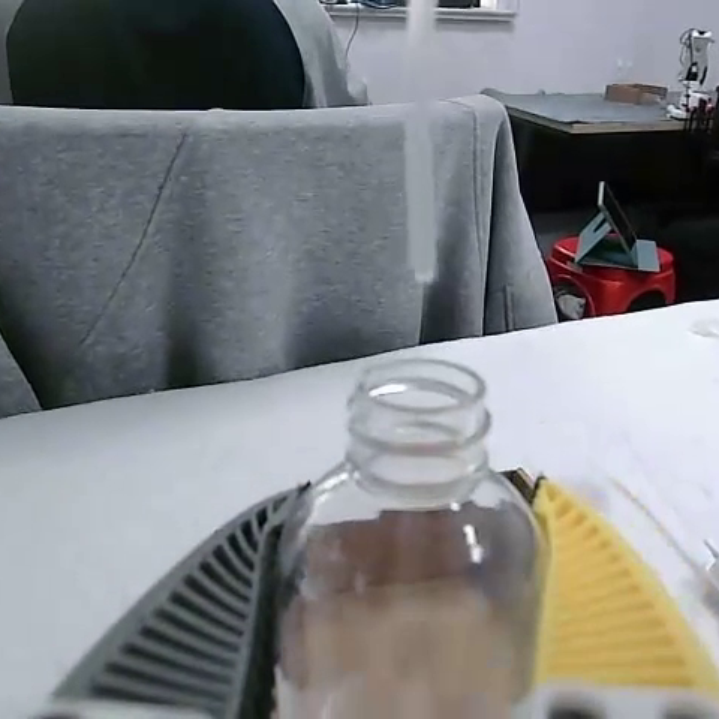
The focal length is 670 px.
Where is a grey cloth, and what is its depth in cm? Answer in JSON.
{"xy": [102, 255], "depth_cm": 44.5}
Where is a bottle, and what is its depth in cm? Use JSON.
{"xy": [412, 554], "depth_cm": 9.9}
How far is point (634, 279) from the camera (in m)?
1.461
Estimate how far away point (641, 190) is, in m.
1.858
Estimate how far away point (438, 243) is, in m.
0.555
